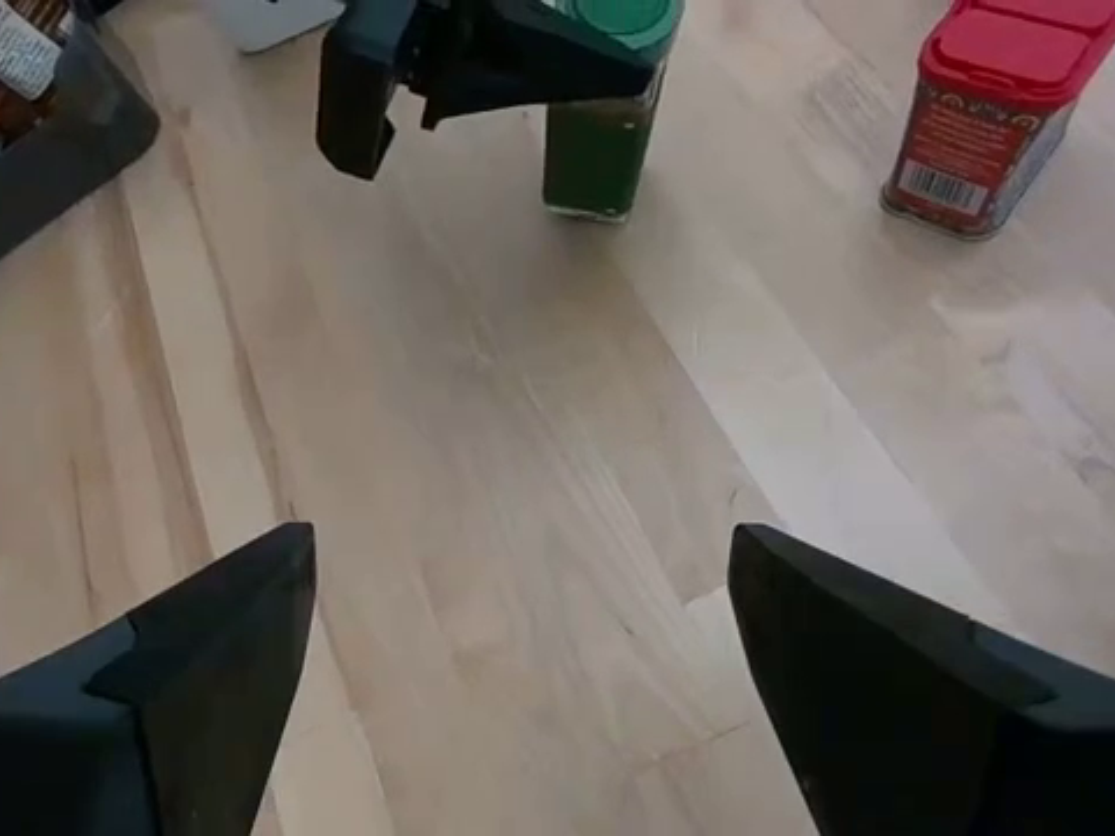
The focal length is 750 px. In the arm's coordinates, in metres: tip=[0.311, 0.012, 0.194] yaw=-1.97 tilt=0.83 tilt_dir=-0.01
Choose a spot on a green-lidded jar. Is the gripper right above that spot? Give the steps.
Green-lidded jar: pixel (595, 128)
Going straight down, the gripper lands at: (677, 658)
Error right in the image ≈ -0.003 m
Error up in the image ≈ 0.200 m
Image right, in the arm's axes = (cos(yaw), sin(yaw)) = (cos(-1.97), sin(-1.97)) = (-0.389, -0.921)
Image up, in the arm's axes = (-sin(yaw), cos(yaw)) = (0.921, -0.389)
Move = error right × image right + error up × image up = -0.003 × (-0.389, -0.921) + 0.200 × (0.921, -0.389) = (0.185, -0.075) m
Goal = tip + move = (0.311, 0.012) + (0.185, -0.075) = (0.496, -0.063) m
Length of the move = √(0.185² + (-0.075)²) = 0.200 m
Lined up (within 0.02 m)? 0.200 ≥ 0.02, so no
